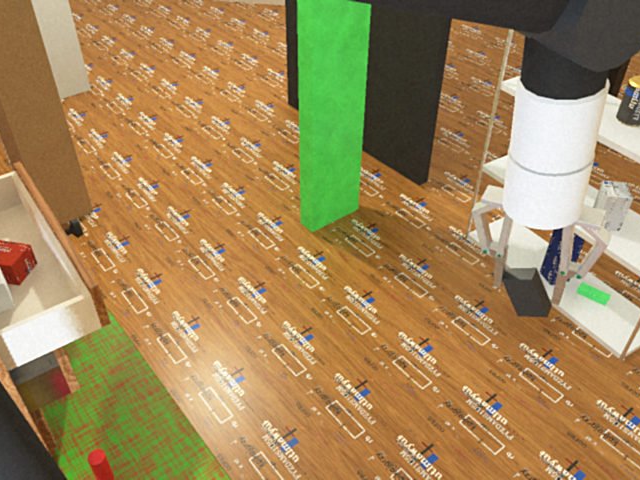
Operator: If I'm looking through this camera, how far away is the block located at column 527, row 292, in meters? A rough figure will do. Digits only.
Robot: 0.66
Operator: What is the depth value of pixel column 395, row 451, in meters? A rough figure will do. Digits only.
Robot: 1.55
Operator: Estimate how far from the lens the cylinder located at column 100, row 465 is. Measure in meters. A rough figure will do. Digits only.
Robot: 0.78
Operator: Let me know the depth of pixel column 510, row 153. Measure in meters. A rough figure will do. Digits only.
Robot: 0.55
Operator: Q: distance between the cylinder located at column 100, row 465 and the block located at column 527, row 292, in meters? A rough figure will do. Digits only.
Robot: 0.57
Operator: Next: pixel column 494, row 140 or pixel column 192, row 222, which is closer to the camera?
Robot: pixel column 192, row 222
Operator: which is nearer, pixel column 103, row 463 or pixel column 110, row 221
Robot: pixel column 103, row 463
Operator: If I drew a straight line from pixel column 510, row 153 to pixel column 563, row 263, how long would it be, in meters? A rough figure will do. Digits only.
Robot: 0.13
